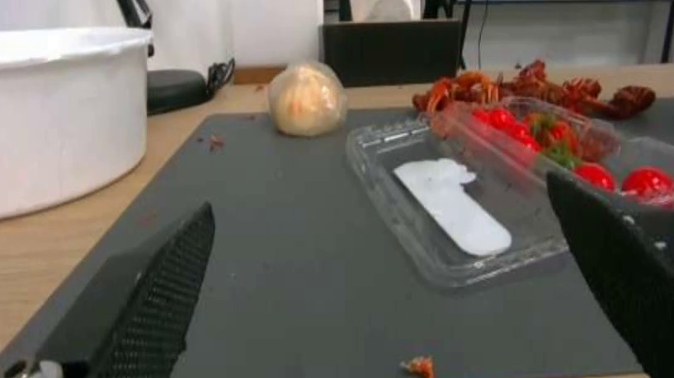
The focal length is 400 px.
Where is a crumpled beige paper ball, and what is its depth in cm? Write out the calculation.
Pixel: (305, 99)
Opposite edges: (267, 98), (346, 98)
Size in the image = 346 - 267 = 79 px
Physical size: about 8.8 cm
Depth = focal length * physical size / size in the image = 400 * 8.8 / 79 = 44.6 cm
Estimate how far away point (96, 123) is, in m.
0.320
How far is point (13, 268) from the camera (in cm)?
24.8
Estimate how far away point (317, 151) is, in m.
0.403
